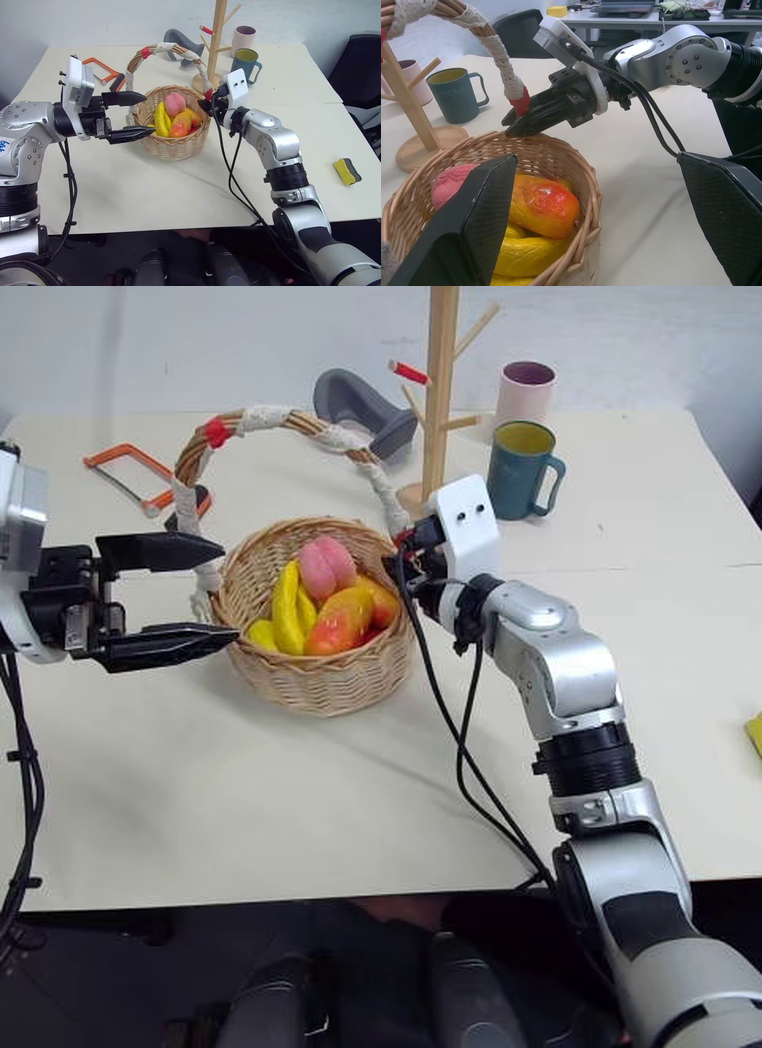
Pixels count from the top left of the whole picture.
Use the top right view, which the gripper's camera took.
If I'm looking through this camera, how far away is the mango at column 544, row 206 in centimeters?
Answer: About 22.7cm from the camera.
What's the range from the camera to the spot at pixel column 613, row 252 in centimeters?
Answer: Close to 25.6cm.
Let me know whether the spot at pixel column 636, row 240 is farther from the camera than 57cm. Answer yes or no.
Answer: No
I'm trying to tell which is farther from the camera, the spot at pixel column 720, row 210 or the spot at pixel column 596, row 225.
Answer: Farther: the spot at pixel column 596, row 225
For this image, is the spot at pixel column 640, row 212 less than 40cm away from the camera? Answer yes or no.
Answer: Yes
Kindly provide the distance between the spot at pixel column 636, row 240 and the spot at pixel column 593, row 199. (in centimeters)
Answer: I'd say 10.3cm.
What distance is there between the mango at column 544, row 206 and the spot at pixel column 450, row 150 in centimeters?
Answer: Straight line: 12.5cm.
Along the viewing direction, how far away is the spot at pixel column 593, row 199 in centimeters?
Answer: The depth is 20.5cm.
